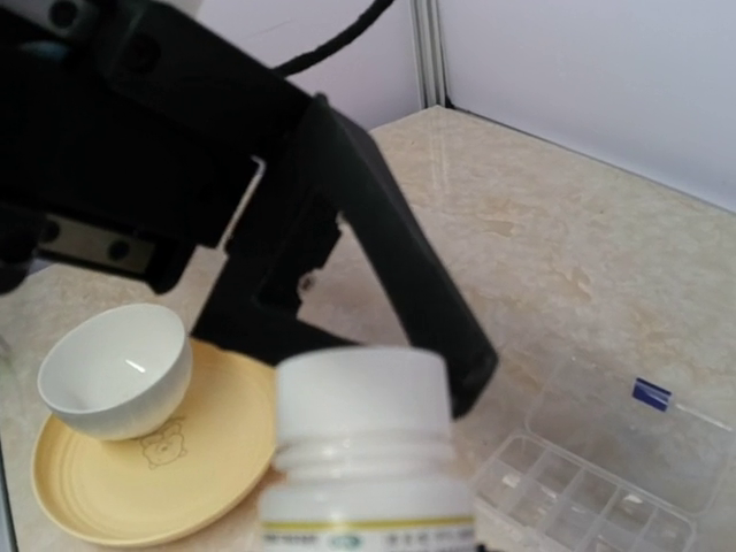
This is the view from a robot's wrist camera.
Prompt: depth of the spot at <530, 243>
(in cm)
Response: It's roughly 56.4 cm from the lens.

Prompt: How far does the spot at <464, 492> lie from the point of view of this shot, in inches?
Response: Its depth is about 3.1 in.

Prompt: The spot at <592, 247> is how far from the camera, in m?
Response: It's roughly 0.544 m from the lens.

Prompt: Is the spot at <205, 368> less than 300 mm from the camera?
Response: no

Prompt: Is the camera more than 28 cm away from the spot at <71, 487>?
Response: yes

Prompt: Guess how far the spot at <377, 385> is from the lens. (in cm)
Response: It's 8.1 cm away.

